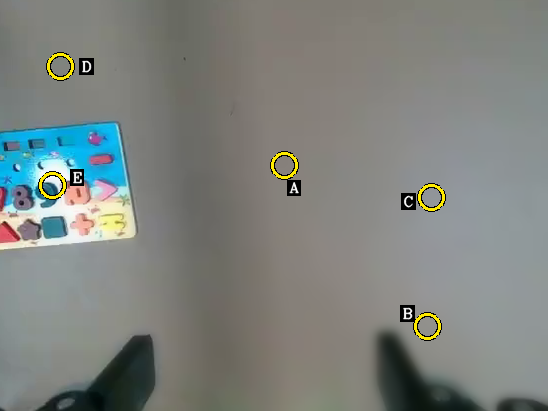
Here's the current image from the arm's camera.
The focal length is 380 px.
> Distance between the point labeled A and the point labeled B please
13.9 inches
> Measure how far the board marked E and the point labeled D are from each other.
7.0 inches
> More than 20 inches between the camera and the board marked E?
yes
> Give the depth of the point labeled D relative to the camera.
22.3 inches
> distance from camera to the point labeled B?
24.4 inches
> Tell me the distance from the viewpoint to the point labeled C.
22.7 inches
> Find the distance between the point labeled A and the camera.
22.8 inches
